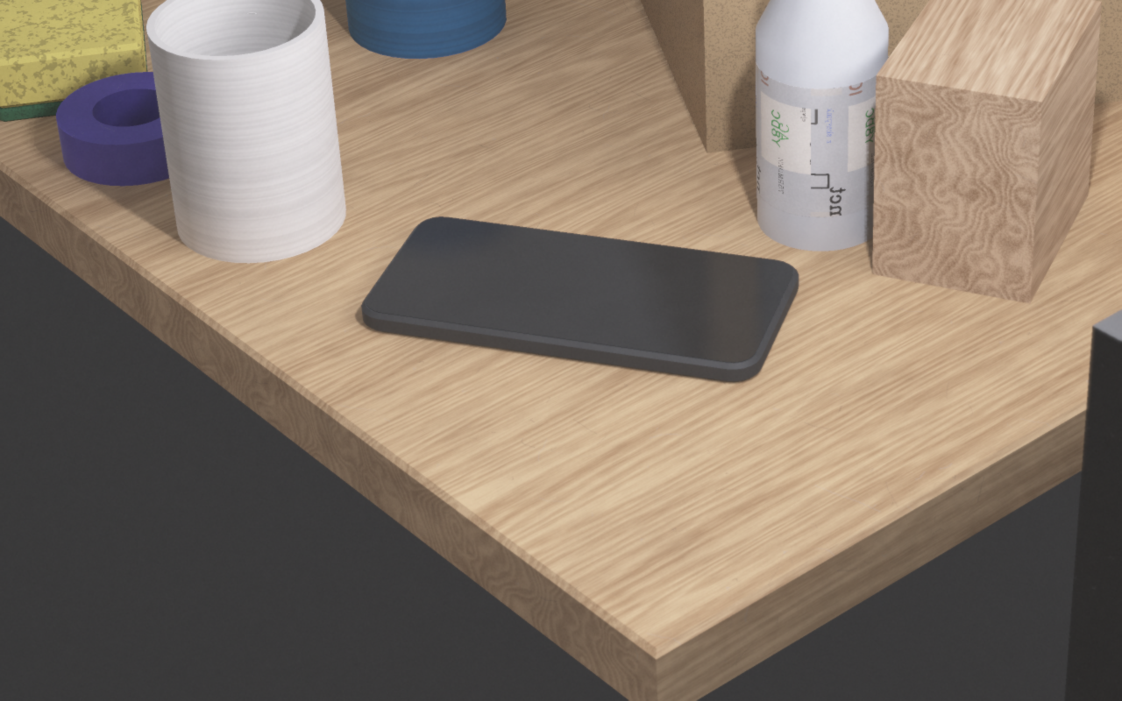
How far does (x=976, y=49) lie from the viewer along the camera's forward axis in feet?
3.097

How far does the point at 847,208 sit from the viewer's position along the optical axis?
0.984m

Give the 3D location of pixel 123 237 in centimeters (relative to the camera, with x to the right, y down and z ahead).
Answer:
(-17.0, -4.4, 102.7)

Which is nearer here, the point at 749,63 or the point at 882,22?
the point at 882,22

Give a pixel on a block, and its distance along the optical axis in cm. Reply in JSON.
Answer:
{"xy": [984, 143], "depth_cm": 92.8}

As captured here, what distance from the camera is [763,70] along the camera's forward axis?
3.171 feet

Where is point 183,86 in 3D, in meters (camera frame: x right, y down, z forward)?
(-0.139, -0.097, 0.970)

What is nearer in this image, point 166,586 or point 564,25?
point 564,25

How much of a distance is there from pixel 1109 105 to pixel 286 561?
128.9cm

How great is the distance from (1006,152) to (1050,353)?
7.3 cm

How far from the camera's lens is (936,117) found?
3.053ft

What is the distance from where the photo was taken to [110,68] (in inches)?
43.45

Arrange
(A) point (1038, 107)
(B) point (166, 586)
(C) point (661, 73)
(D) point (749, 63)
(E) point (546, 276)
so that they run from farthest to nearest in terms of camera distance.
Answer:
(B) point (166, 586) → (C) point (661, 73) → (D) point (749, 63) → (E) point (546, 276) → (A) point (1038, 107)

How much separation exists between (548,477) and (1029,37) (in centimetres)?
24.2

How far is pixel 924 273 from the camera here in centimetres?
96.8

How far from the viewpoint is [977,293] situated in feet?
3.159

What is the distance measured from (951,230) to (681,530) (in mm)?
174

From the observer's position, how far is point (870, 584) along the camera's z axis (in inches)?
34.04
